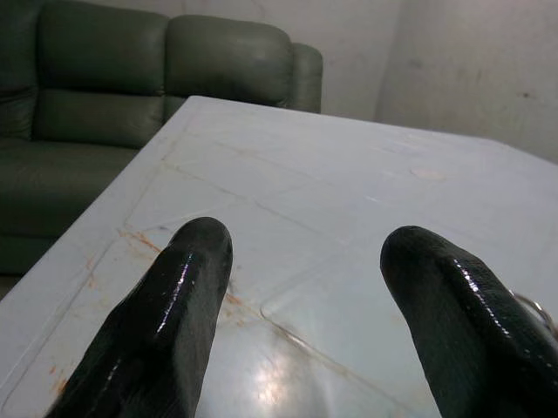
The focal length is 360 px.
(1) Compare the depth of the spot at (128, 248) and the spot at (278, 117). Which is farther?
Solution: The spot at (278, 117).
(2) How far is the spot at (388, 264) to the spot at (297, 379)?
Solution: 10.1 centimetres.
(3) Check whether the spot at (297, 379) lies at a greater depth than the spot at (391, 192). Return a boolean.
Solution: False
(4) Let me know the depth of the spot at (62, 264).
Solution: 22.3 centimetres.
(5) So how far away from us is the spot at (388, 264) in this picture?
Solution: 10.1 centimetres.
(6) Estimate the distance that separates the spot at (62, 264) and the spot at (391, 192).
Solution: 34.3 centimetres.
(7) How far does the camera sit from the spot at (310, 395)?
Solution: 16.6 centimetres.
